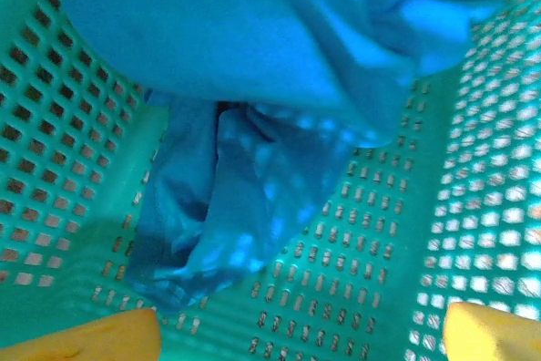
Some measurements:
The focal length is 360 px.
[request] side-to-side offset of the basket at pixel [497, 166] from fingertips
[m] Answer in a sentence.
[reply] With respect to the gripper tips, the lateral displacement of the basket at pixel [497, 166] is 0.100 m right.
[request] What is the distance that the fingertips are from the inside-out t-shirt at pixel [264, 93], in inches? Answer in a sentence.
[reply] The gap between the jaw tips and the inside-out t-shirt at pixel [264, 93] is about 4.2 in.
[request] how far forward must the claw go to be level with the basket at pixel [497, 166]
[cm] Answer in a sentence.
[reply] Only counting the approach direction, the basket at pixel [497, 166] is forward of the fingertip plane by 9.7 cm.
